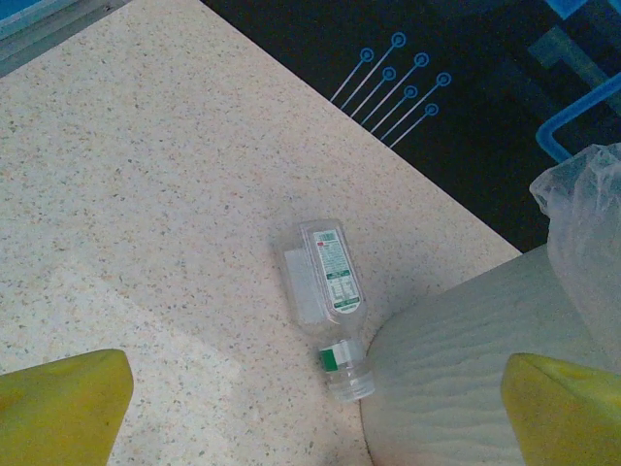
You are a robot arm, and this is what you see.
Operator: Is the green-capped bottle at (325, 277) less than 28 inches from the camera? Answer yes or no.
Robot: yes
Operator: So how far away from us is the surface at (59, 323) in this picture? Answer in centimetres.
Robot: Roughly 27.2 centimetres.
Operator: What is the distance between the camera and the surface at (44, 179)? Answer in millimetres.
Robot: Estimated at 307 millimetres.
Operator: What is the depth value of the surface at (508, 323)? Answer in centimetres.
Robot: 24.9 centimetres or so.
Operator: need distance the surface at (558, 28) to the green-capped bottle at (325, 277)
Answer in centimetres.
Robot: About 35.3 centimetres, straight-line.
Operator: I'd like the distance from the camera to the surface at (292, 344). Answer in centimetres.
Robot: It's about 35.6 centimetres away.
